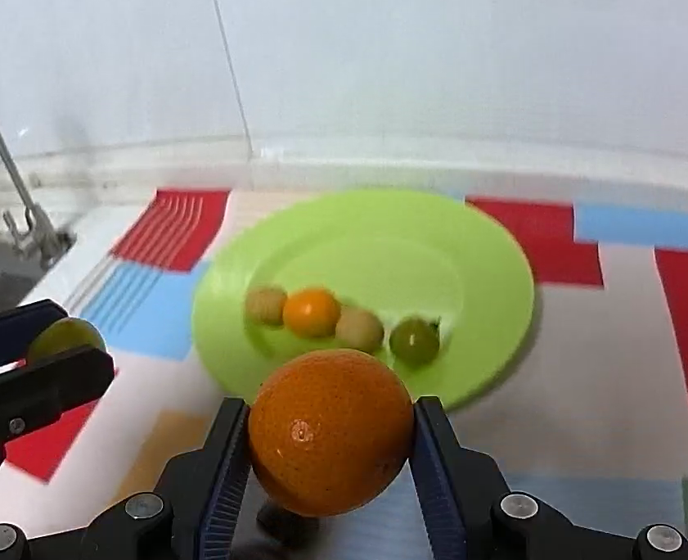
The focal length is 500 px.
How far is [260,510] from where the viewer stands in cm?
21.0

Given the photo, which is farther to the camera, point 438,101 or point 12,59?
point 12,59

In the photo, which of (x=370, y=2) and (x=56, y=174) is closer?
(x=370, y=2)

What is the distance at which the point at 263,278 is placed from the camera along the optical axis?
35.1 centimetres

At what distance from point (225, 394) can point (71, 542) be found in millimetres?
225

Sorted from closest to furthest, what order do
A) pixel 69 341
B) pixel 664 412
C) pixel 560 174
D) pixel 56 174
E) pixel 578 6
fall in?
pixel 69 341, pixel 664 412, pixel 578 6, pixel 560 174, pixel 56 174

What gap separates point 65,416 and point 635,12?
18.28 inches

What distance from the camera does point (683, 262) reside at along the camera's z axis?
0.31 metres

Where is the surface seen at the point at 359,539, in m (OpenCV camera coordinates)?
(0.008, 0.119, 0.211)

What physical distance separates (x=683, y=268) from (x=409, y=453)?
310 millimetres

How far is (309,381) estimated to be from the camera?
0.10 meters

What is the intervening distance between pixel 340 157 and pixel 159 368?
0.718 ft

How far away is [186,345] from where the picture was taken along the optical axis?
323mm

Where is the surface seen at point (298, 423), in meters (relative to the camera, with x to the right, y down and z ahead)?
(-0.009, 0.029, 0.098)

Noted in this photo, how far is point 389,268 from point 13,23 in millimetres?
458

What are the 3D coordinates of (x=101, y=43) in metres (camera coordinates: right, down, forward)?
(-0.224, -0.219, 0.392)

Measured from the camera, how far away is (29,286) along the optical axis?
0.44 meters

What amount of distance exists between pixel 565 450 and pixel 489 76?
0.834 feet

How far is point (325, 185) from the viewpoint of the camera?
0.41 meters

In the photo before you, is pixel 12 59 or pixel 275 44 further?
pixel 12 59

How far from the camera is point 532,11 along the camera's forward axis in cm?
28.9

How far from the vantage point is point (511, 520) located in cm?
7.0

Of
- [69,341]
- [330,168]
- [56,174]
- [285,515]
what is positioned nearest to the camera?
[69,341]
